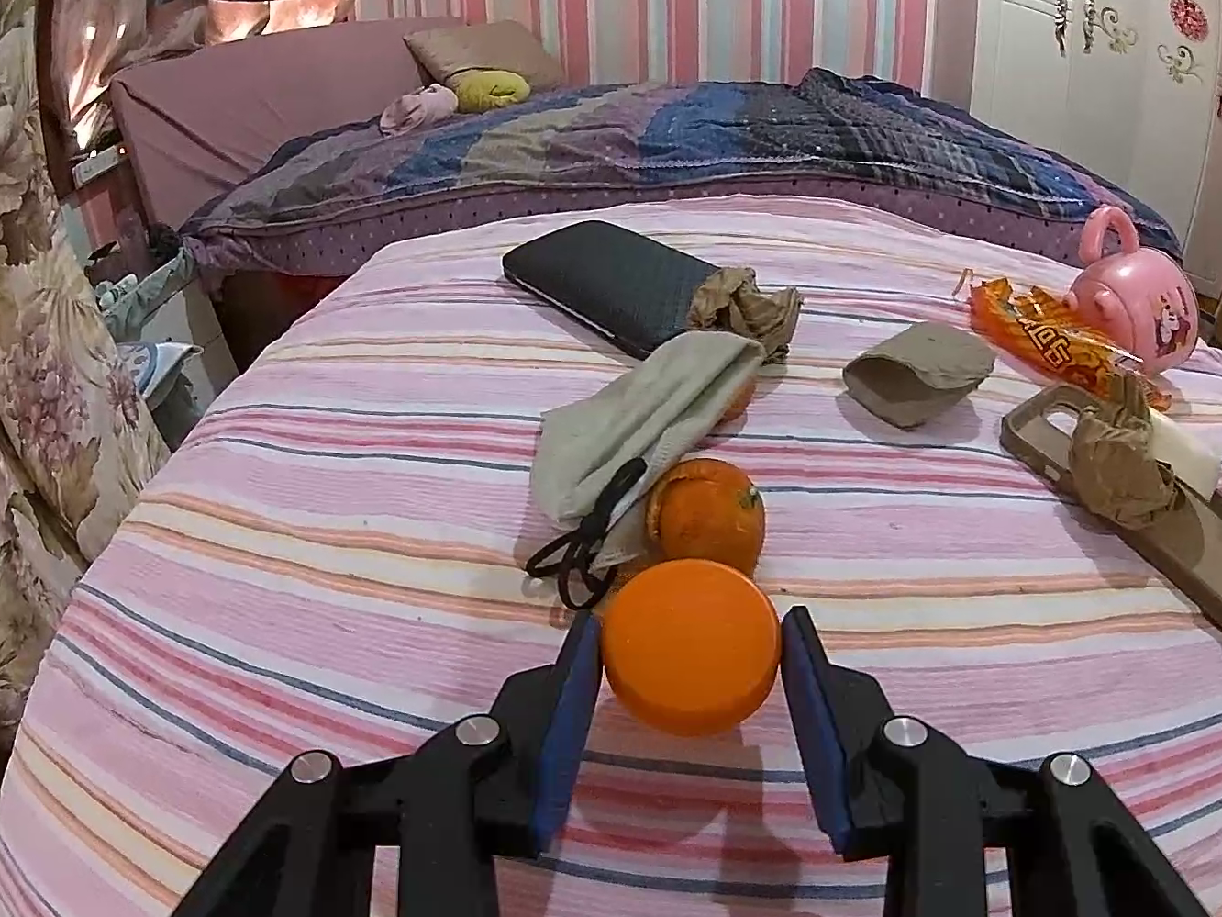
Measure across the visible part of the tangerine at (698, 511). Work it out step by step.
Real size ≈ 3.4 cm
Edges: (647, 502), (766, 523)
Size in pixels = √((766 - 647)² + (523 - 502)²) = 121 px
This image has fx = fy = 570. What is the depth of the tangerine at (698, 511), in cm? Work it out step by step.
Distance = focal length × real size / size in pixels = 570 × 3.4 / 121 = 16.0 cm
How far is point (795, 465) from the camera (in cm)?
20.8
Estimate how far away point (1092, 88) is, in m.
1.361
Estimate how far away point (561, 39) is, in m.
2.047
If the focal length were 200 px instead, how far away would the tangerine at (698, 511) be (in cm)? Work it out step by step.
Distance = focal length × real size / size in pixels = 200 × 3.4 / 121 = 5.6 cm
